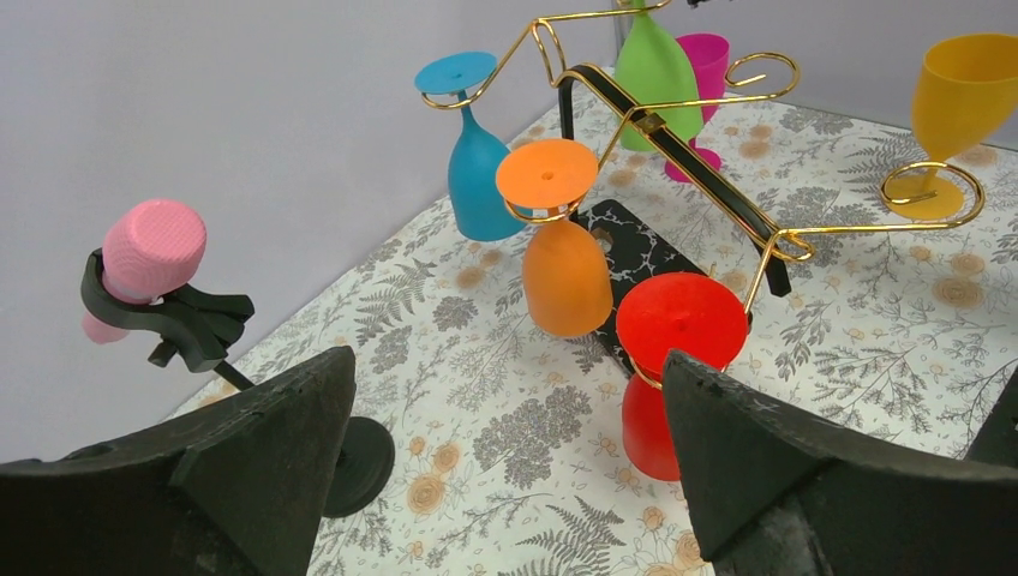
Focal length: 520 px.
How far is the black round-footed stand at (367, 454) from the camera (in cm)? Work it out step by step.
True span ≈ 9.5 cm
Edge pixels: (351, 514), (376, 422)
Span in the image = √((376 - 351)² + (514 - 422)²) = 95 px
Distance = focal length · true span / span in the image = 520 · 9.5 / 95 = 52.0 cm
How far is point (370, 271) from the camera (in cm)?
76.2
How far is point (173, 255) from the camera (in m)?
0.264
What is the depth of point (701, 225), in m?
0.647
